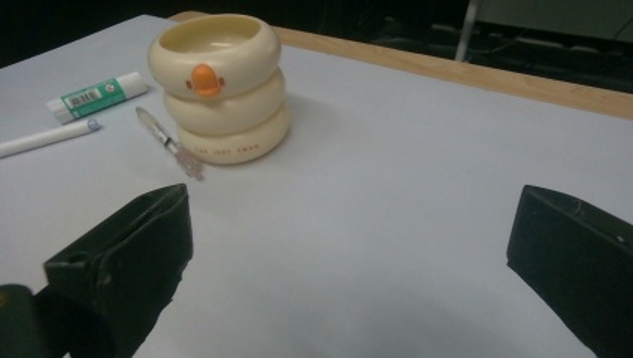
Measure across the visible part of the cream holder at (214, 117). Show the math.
Physical size ≈ 9.1 cm
Edge pixels: (173, 117), (284, 95)
Size in pixels = √((284 - 173)² + (117 - 95)²) = 113 px
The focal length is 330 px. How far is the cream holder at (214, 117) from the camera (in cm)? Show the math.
Distance from the camera = focal length × physical size / size in pixels = 330 × 9.1 / 113 = 26.6 cm
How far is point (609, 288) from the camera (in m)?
0.063
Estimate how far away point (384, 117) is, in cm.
32.8
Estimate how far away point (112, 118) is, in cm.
35.3
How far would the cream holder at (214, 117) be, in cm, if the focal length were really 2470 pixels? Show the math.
Distance from the camera = focal length × physical size / size in pixels = 2470 × 9.1 / 113 = 198.9 cm
